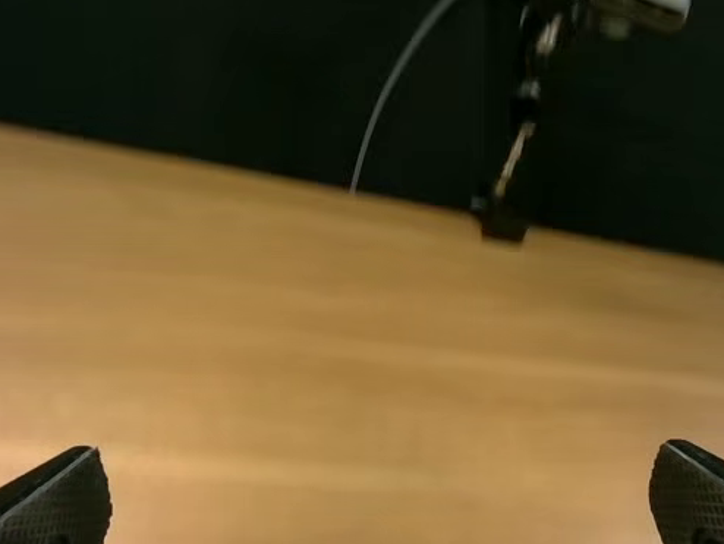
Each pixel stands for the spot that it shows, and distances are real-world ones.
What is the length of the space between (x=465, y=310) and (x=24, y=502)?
0.441 meters

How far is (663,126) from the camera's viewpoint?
70.0 centimetres

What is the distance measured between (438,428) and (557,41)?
344mm

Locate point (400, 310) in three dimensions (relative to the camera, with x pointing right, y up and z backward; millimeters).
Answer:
(32, -31, -466)

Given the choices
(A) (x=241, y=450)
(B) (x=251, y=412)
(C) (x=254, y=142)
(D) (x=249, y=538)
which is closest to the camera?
(D) (x=249, y=538)

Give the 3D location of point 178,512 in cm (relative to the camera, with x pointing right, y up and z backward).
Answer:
(-9.0, -11.8, -28.1)

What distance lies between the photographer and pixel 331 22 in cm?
59.4

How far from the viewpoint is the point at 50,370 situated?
33.0cm

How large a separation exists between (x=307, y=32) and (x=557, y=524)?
0.508 m

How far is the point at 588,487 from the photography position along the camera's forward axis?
1.188 feet

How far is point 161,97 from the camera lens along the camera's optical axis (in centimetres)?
62.2

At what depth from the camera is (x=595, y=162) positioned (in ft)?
2.366

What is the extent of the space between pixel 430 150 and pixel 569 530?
1.518ft

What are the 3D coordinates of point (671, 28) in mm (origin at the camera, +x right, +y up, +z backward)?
(249, 195, -452)

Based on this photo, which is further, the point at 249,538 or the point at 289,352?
the point at 289,352

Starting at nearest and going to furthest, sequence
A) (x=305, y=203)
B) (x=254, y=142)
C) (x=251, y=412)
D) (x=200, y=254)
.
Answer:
(x=251, y=412)
(x=200, y=254)
(x=305, y=203)
(x=254, y=142)

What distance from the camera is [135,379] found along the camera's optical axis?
1.118 feet

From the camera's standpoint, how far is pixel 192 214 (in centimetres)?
49.8

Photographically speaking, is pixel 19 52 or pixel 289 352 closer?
pixel 289 352

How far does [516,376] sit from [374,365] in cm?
11.4

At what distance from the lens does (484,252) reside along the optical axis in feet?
1.904

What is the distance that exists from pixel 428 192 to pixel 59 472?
0.666 meters

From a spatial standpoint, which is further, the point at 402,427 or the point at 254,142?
the point at 254,142
